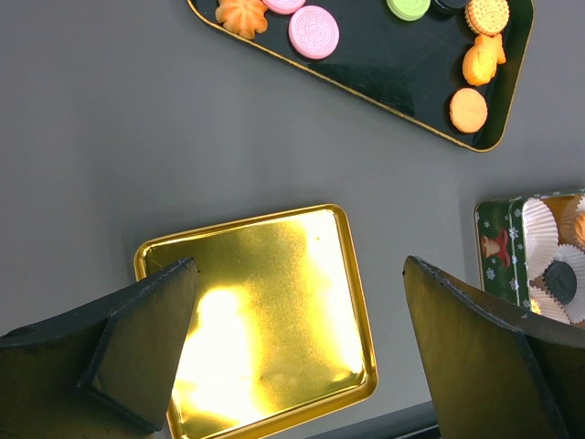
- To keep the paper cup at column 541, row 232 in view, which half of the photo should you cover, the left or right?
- Left
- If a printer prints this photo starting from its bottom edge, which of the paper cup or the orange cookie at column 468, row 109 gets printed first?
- The paper cup
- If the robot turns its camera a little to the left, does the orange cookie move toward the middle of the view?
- No
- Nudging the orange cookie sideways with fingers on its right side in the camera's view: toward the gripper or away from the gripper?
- Toward the gripper
